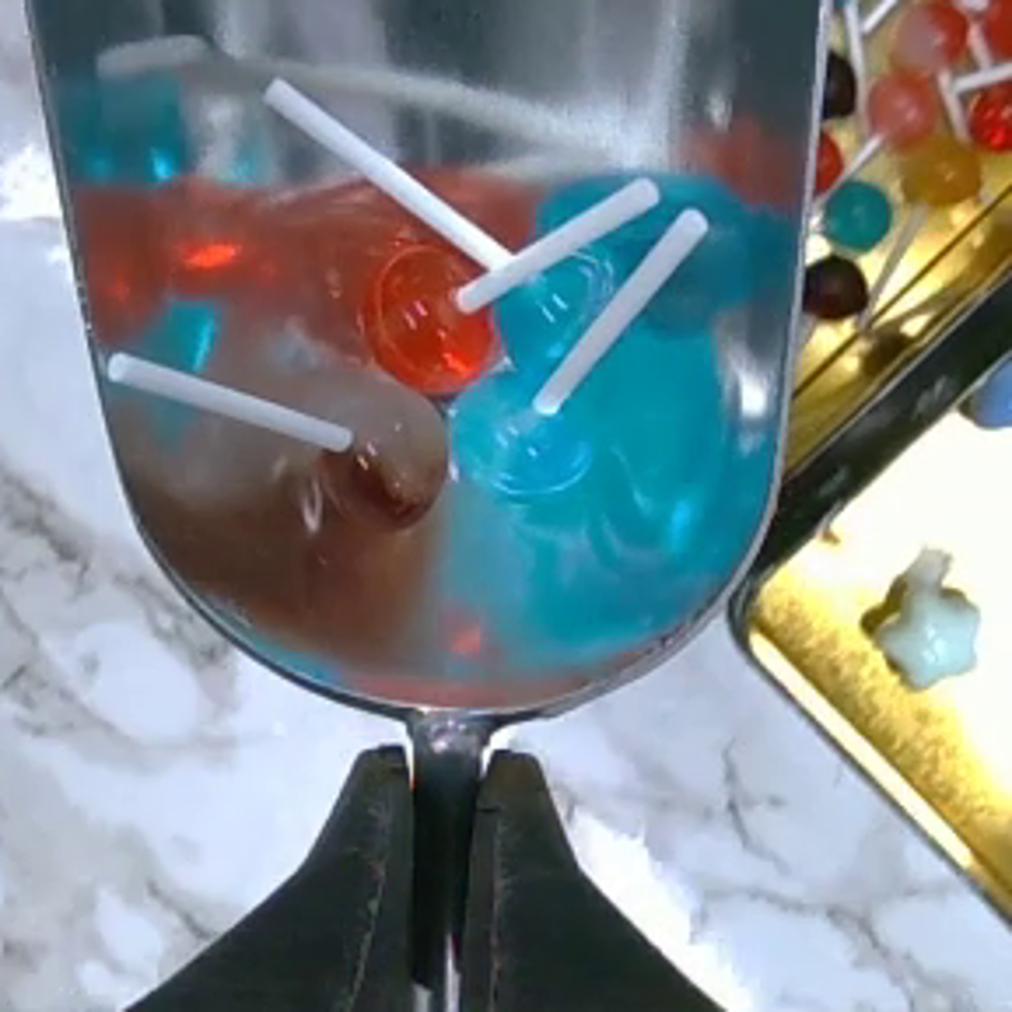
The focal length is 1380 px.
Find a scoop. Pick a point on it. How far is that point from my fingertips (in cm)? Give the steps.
Where the fingertips would meet: at (460, 784), depth ≈ 14.9 cm
Scoop: at (425, 50), depth ≈ 11.0 cm
Ahead = object depth − fingertip depth = 11.0 − 14.9 = -3.9 cm
Right of the fingertips ≈ -0.1 cm
Down from the fingertips ≈ -6.4 cm
Total distance = √(ahead² + right² + down²) = √((-3.9)² + (-0.1)² + (-6.4)²) = 7.5 cm
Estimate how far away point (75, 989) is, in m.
0.351
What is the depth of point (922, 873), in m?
0.328
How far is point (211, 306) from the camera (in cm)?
11.6
